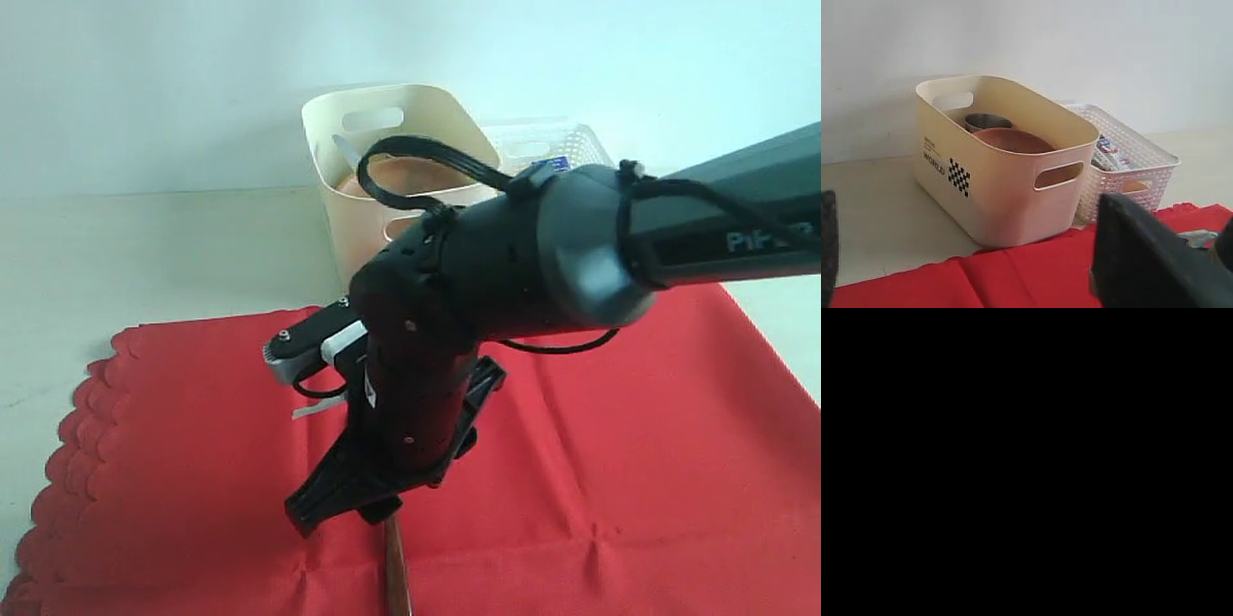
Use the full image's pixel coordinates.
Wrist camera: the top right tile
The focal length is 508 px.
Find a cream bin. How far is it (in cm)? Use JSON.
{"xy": [1005, 179], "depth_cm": 56.8}
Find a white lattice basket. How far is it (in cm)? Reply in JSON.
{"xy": [1140, 169], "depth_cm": 67.2}
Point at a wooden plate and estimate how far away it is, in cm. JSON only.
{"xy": [1012, 138], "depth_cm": 69.5}
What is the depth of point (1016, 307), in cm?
53.1
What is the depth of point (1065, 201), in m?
0.626
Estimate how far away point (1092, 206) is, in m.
0.675
